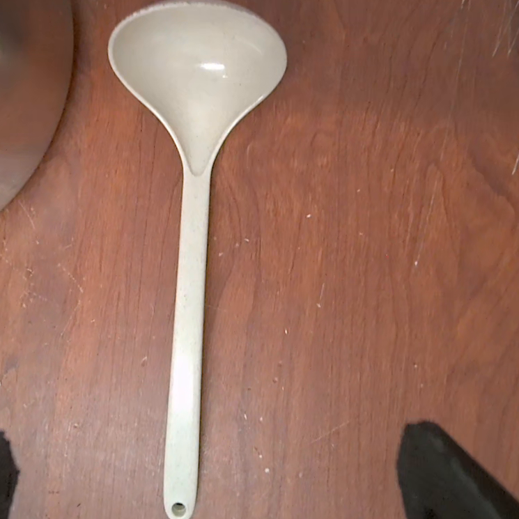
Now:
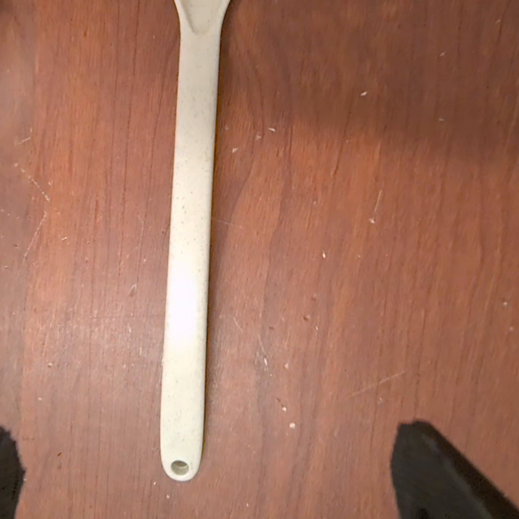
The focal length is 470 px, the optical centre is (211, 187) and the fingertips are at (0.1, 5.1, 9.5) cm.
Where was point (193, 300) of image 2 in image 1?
[190, 366]
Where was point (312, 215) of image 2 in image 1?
[276, 301]
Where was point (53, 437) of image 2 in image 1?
[74, 489]
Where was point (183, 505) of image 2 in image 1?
out of view
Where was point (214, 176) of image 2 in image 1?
[206, 273]
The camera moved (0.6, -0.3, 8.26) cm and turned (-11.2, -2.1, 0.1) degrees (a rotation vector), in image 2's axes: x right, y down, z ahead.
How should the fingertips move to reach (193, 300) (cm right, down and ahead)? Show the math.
Match in image 1: (190, 366)
Lens distortion: small, but non-square pixels can throw off triangulation
Estimated depth ≈ 19.9 cm
Right of the camera ≈ -0.8 cm
Down from the camera ≈ 4.5 cm
From the fingertips = (right, down, depth) - fingertips = (-0.8, 4.5, 19.9) - (0.1, 5.1, 9.5) = (-0.9, -0.6, 10.4) cm
Between the fingers? no
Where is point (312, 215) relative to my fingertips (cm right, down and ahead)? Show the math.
Match in image 1: (276, 301)
Lens distortion: small
Corrected for the turn = (276, 301) rotated by (11.2, 2.1, -0.1) degrees = (292, 207)
Disparity in x = 292 - 312 = -20 px
Pixels from centre = 292 - 211 = 81 px
Depth = (focal length × move right - pixels from centre × move ahead) / disparity = (470 × 0.6 - 81 × 8.26) / (-20) = (282 - 669.06) / (-20) = -387.06 / (-20) = 19.4 cm
Right of the camera = (x - centre x) × depth / focal length = (312 - 211) × 19.4 / 470 = 4.2 cm
Down from the camera = (y - centre y) × depth / focal length = (215 - 187) × 19.4 / 470 = 1.2 cm
From the fingertips = (right, down, depth) - fingertips = (4.2, 1.2, 19.4) - (0.1, 5.1, 9.5) = (4.1, -3.9, 9.9) cm
Between the fingers? no
